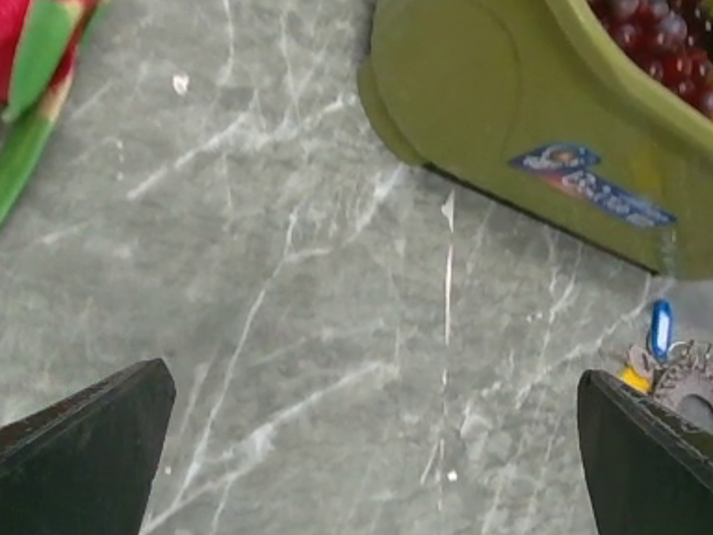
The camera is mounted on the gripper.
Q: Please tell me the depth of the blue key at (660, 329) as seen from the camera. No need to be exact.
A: 54 centimeters.
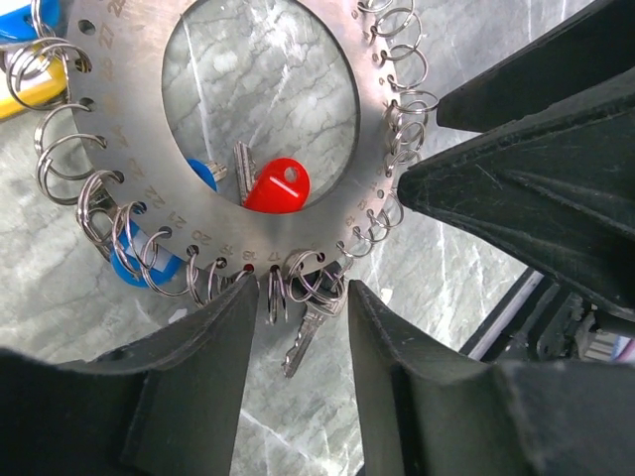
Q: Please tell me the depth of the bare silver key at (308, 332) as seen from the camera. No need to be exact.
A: 18 centimeters.
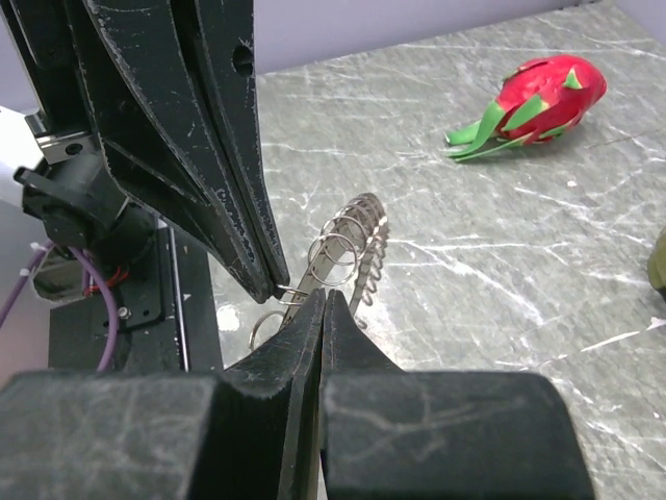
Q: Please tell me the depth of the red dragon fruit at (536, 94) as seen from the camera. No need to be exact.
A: 45 centimeters.
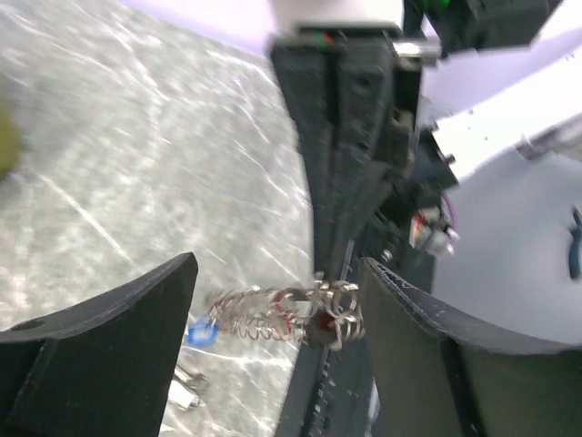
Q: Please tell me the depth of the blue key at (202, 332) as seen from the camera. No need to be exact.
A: 41 centimeters.
